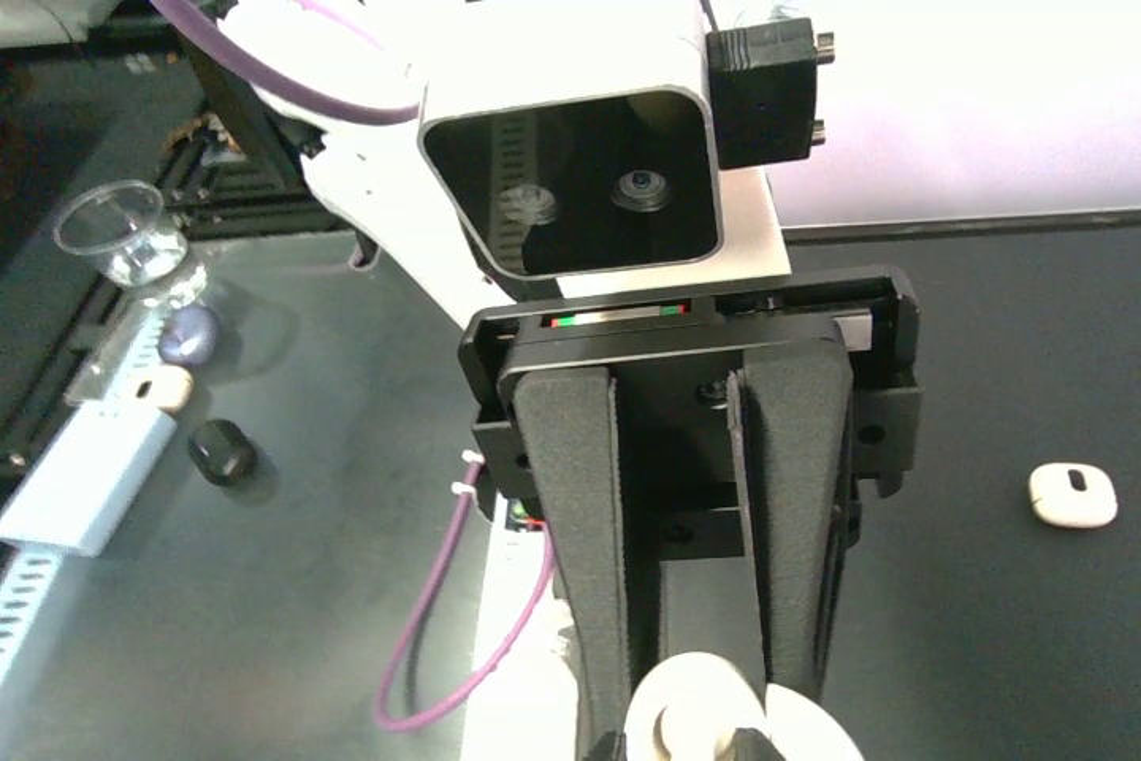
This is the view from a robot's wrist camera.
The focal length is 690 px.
Input: To grasp the small rounded cream-white earbud at [1073, 500], what opening width is needed (centimetres)? Tell me briefly.
Output: Roughly 5.6 centimeters.
Input: How much does the small dark knob at [222, 452] measure along its longest side (centimetres)? Tell me briefly.
Output: Best guess, 5.8 centimeters.
Input: What's the z-distance of the small dark knob at [222, 452] from the camera (centimetres)? Tell me briefly.
Output: Maybe 53.6 centimeters.
Input: What's the z-distance of the small rounded cream-white earbud at [1073, 500] from the camera (centimetres)? Tell me briefly.
Output: Around 47.2 centimeters.
